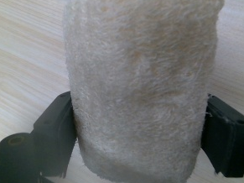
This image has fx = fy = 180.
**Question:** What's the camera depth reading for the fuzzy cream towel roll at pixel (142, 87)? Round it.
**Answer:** About 6 centimetres from the camera.

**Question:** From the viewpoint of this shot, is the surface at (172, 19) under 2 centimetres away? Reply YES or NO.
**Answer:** NO.

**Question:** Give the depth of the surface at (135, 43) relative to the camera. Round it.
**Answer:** Depth: 6 centimetres.

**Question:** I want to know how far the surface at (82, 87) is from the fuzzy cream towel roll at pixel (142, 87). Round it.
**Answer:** Straight line: 2 centimetres.

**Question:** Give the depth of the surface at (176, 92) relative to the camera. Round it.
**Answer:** 6 centimetres, roughly.

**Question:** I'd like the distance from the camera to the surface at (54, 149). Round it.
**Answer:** 7 centimetres or so.

